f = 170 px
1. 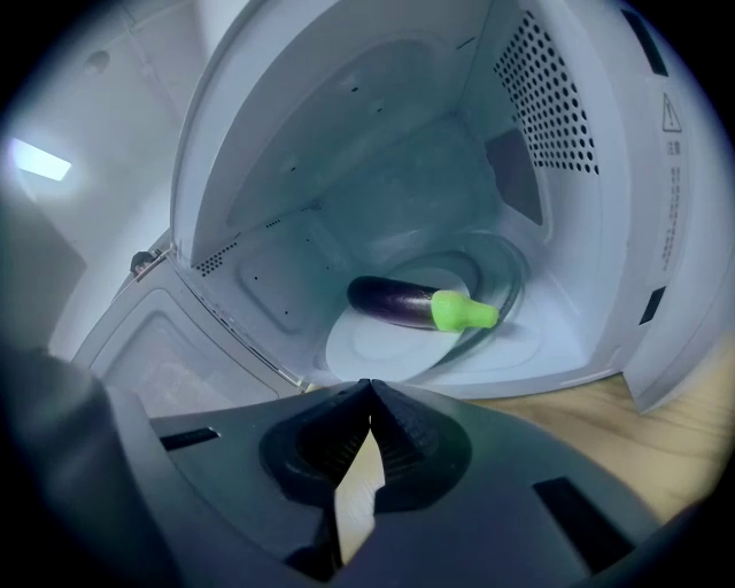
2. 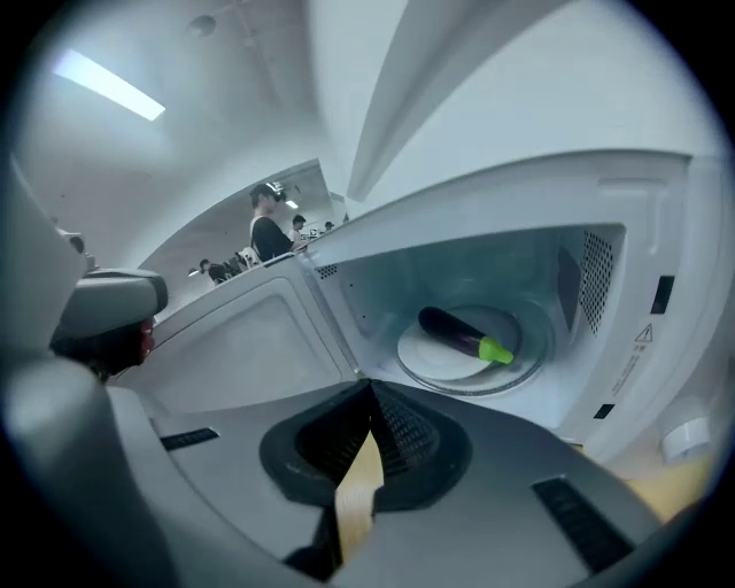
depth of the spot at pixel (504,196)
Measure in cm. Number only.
6.9
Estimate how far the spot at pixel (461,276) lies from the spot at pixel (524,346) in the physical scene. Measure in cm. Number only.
20.8
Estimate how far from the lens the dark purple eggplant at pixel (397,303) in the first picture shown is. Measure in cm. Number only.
14.0
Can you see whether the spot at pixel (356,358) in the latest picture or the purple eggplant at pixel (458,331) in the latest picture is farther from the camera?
spot at pixel (356,358) in the latest picture
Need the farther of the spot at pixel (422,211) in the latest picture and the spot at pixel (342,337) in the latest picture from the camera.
spot at pixel (342,337) in the latest picture
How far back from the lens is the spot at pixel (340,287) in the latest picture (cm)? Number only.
26.6
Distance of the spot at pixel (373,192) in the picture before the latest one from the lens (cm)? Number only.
27.7
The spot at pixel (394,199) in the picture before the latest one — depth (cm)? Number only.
27.7
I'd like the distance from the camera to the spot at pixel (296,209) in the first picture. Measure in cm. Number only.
26.6
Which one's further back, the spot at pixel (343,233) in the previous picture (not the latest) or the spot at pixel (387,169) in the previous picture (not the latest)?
spot at pixel (343,233) in the previous picture (not the latest)
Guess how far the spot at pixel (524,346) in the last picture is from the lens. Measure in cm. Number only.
18.9
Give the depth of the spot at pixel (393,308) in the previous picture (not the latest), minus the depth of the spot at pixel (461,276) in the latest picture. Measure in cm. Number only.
-22.1
